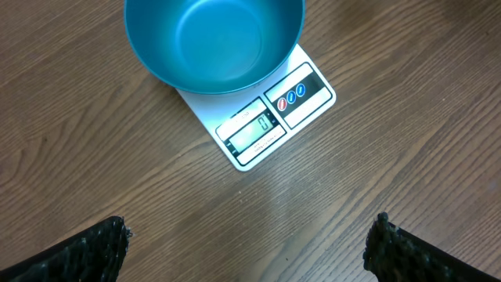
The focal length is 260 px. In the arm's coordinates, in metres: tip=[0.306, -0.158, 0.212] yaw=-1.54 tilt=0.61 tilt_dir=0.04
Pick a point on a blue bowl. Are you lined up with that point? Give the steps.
Blue bowl: pixel (211, 44)
Where the gripper would land, going straight down: (251, 197)
Offset right in the picture ≈ -0.049 m
Offset up in the picture ≈ 0.178 m
Picture right, in the arm's axes = (cos(yaw), sin(yaw)) = (cos(-1.54), sin(-1.54)) = (0.031, -1.000)
Picture up, in the arm's axes = (-sin(yaw), cos(yaw)) = (1.000, 0.031)
Move = offset right × picture right + offset up × picture up = -0.049 × (0.031, -1.000) + 0.178 × (1.000, 0.031) = (0.176, 0.055) m
Target = tip + move = (0.306, -0.158) + (0.176, 0.055) = (0.482, -0.103) m
Length of the move = √(0.176² + 0.055²) = 0.184 m
Lined up (within 0.02 m)? 0.184 ≥ 0.02, so no
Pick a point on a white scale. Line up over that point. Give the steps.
White scale: pixel (253, 117)
Where the gripper would land, going straight down: (251, 197)
Offset right in the picture ≈ 0.001 m
Offset up in the picture ≈ 0.094 m
Picture right, in the arm's axes = (cos(yaw), sin(yaw)) = (cos(-1.54), sin(-1.54)) = (0.031, -1.000)
Picture up, in the arm's axes = (-sin(yaw), cos(yaw)) = (1.000, 0.031)
Move = offset right × picture right + offset up × picture up = 0.001 × (0.031, -1.000) + 0.094 × (1.000, 0.031) = (0.094, 0.002) m
Target = tip + move = (0.306, -0.158) + (0.094, 0.002) = (0.400, -0.156) m
Length of the move = √(0.094² + 0.002²) = 0.094 m
Lined up already (within 0.02 m)? 0.094 ≥ 0.02, so no
